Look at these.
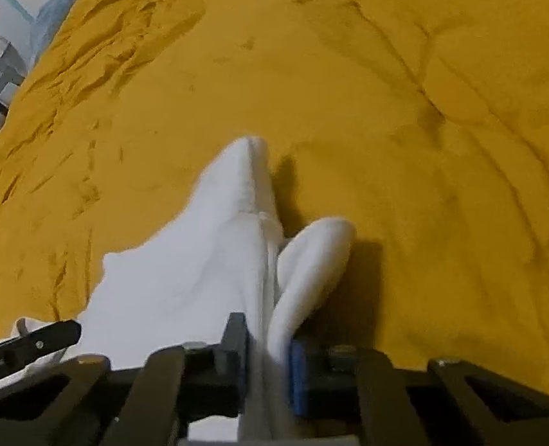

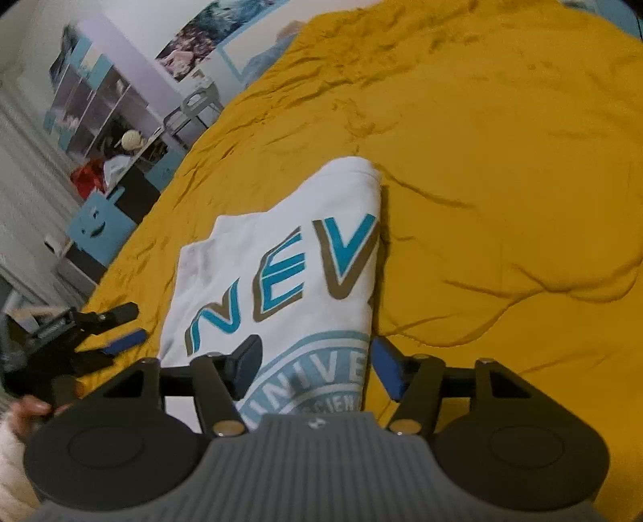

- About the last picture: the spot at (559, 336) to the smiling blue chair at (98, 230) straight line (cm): 212.8
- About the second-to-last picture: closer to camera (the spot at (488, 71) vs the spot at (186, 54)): spot at (488, 71)
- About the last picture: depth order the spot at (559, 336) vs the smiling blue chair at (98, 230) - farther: smiling blue chair at (98, 230)
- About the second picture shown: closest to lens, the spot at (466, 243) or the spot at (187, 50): spot at (466, 243)
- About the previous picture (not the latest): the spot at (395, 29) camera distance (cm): 21.9
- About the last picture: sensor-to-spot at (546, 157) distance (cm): 18.9
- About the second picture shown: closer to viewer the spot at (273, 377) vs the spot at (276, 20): spot at (273, 377)
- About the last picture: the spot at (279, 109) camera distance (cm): 88.4
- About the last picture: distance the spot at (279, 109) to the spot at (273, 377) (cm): 92.1
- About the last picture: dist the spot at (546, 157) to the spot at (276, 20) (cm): 175.0
